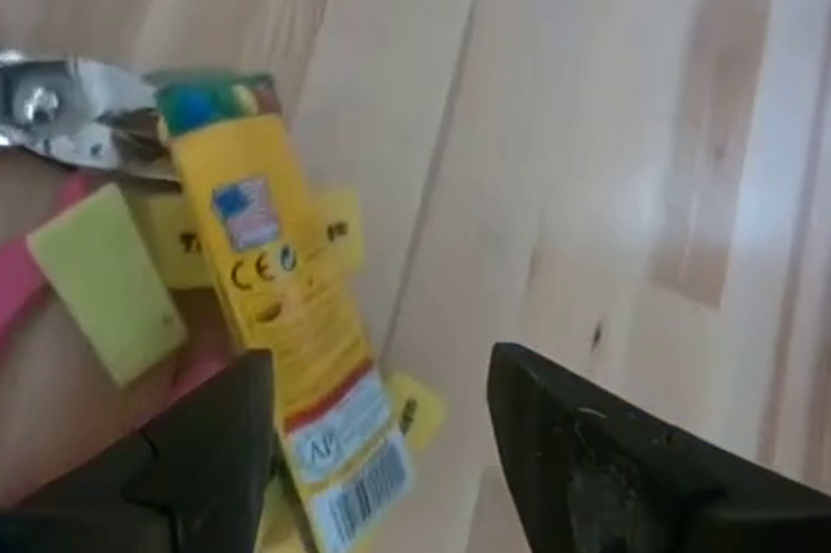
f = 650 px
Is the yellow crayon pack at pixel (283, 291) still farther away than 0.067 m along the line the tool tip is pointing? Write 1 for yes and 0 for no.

0

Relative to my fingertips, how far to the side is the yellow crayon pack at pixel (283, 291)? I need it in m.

Left 0.020 m.

